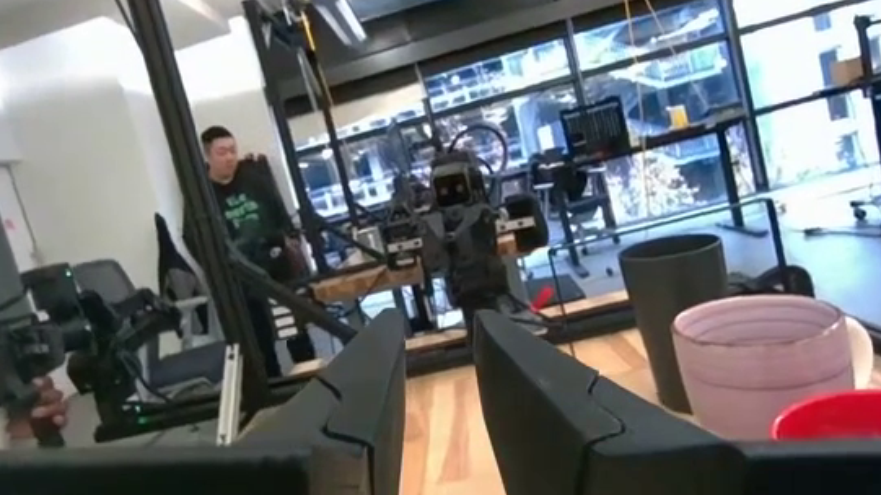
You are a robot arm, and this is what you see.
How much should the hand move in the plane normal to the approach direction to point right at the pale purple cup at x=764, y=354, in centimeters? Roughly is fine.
right 18cm; down 10cm

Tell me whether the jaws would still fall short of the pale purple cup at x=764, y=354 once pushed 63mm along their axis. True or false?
true

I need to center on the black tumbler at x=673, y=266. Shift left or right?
right

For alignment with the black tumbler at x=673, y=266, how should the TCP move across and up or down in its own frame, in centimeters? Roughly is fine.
right 19cm; down 10cm

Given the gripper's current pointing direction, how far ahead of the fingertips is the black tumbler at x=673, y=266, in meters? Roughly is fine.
0.27m

